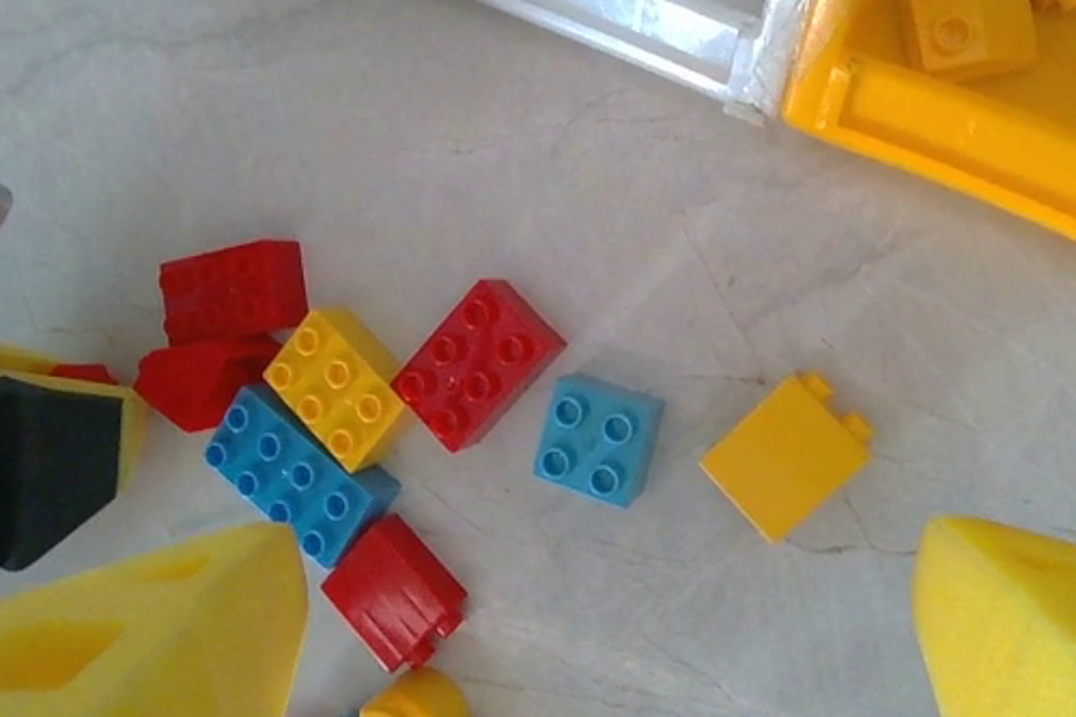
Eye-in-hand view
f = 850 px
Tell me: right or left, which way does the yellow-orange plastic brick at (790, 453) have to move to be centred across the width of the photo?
Left
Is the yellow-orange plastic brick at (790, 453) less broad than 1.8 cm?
No
